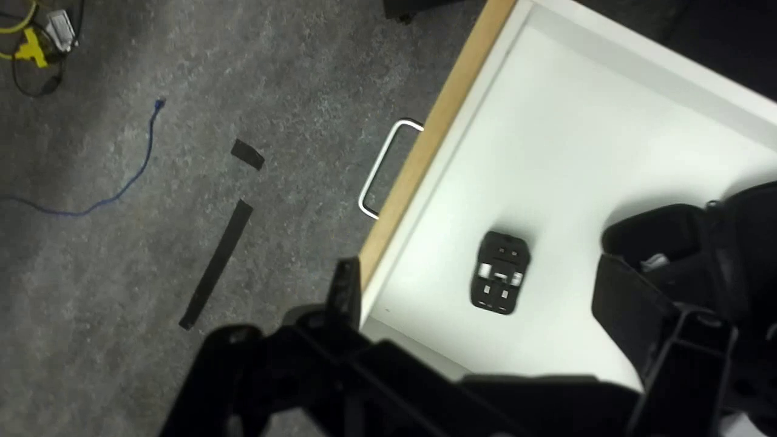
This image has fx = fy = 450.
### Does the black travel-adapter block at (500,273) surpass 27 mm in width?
Yes

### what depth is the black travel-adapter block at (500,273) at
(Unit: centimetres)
46.4 cm

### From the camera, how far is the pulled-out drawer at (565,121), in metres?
0.452 m

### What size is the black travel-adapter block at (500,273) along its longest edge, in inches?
3.3 in

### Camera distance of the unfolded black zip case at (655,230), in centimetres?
44.7 cm

